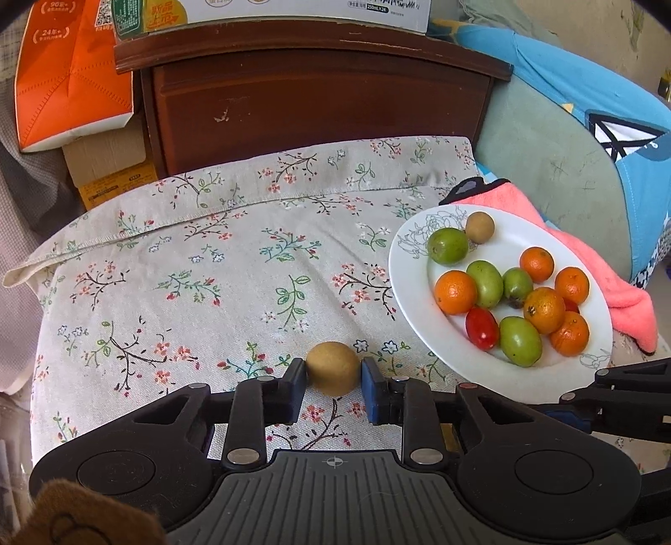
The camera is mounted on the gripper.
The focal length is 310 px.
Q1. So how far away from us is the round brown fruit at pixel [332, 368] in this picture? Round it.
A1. Around 5 inches

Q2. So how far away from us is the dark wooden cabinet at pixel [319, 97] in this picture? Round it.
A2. Around 11 inches

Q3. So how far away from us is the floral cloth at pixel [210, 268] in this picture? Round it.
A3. Around 9 inches

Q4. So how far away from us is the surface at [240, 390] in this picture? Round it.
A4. Around 4 inches

